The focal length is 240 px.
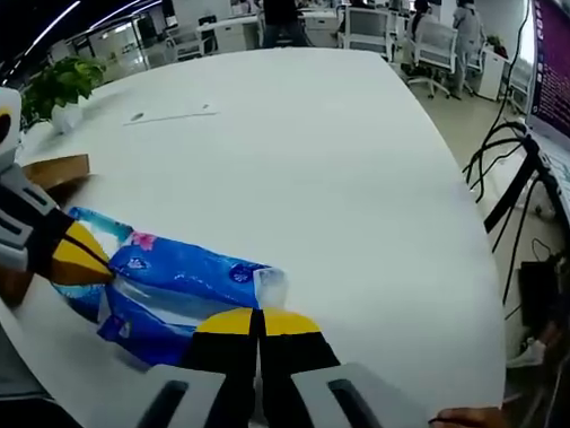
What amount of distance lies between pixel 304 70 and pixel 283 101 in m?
0.221

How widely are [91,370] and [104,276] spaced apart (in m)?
0.149

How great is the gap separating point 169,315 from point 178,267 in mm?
33

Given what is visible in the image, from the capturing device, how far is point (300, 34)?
7.071 feet

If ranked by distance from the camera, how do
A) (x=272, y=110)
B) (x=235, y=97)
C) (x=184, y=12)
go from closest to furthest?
(x=272, y=110) → (x=235, y=97) → (x=184, y=12)

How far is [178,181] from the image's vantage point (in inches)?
12.52

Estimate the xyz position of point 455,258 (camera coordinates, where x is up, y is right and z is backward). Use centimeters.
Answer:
(-5.0, 19.1, -21.2)

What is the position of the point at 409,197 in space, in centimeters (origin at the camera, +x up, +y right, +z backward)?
(2.0, 15.8, -27.1)

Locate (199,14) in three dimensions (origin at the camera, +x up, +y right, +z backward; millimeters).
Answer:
(4439, -1748, -3612)

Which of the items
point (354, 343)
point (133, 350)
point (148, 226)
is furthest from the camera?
point (148, 226)

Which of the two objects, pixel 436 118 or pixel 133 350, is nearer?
pixel 133 350

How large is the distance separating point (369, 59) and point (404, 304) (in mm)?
803

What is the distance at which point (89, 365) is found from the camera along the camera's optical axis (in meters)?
0.148

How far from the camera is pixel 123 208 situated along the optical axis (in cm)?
29.2

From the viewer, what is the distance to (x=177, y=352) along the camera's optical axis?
0.110 metres

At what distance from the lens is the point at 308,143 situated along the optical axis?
13.76 inches

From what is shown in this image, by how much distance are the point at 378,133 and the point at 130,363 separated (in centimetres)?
45.8

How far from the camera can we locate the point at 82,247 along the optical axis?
4.76 inches

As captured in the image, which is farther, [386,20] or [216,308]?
[386,20]

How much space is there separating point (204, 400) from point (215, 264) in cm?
10.1

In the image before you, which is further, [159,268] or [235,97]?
[235,97]

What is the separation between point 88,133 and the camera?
1.671 ft

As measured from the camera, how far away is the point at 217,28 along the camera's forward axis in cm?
228.3
